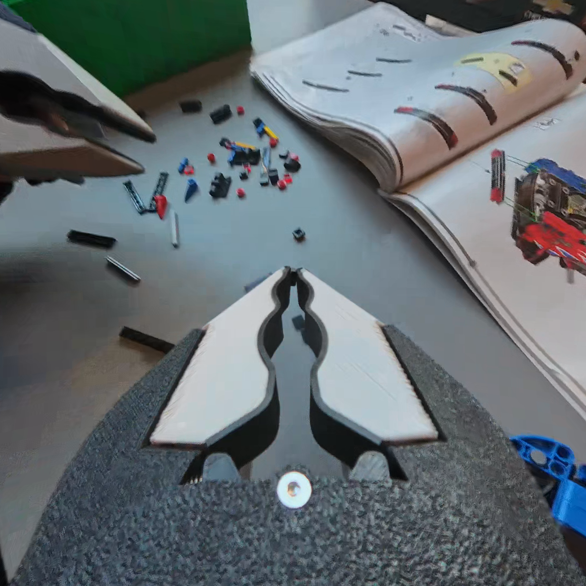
closer to camera (the bin near <128, 14> vs the tabletop near <344, 215>): the tabletop
the spot at pixel <44, 194> z-depth: 12.1 inches
farther target (the instruction booklet near <421, 74>, the spot at pixel <184, 7>): the spot at pixel <184, 7>
deeper of the spot at pixel <425, 126> and the spot at pixel <213, 371>: the spot at pixel <425, 126>
far object the spot at pixel <297, 358> vs the spot at pixel <183, 284>: the spot at pixel <183, 284>
the bin near <128, 14> → the instruction booklet near <421, 74> length: 11.7 inches
